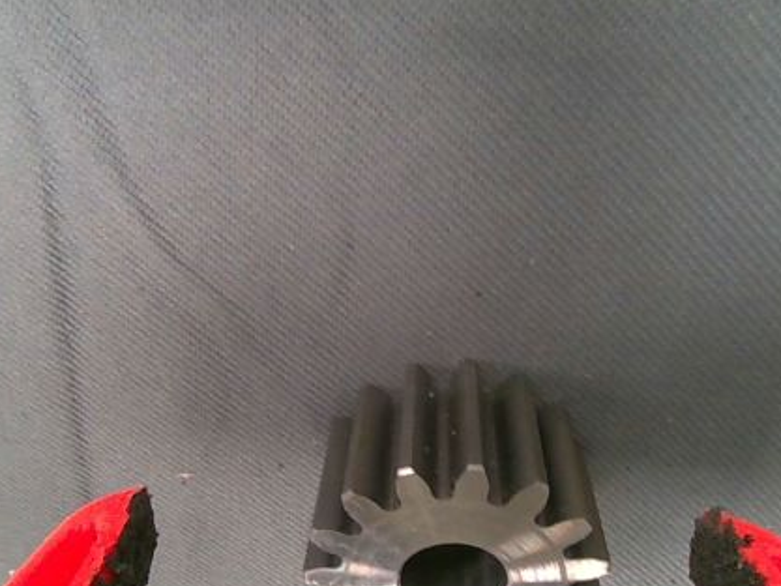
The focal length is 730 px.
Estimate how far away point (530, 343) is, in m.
0.110
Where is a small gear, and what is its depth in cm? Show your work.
Pixel: (450, 570)
Endpoints: (320, 491), (603, 547)
Span in the image = √((603 - 320)² + (547 - 491)²) = 288 px
Physical span ≈ 3.9 cm
Distance from the camera = focal length × physical span / span in the image = 730 × 3.9 / 288 = 9.9 cm
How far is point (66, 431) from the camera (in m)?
0.128
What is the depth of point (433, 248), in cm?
10.4
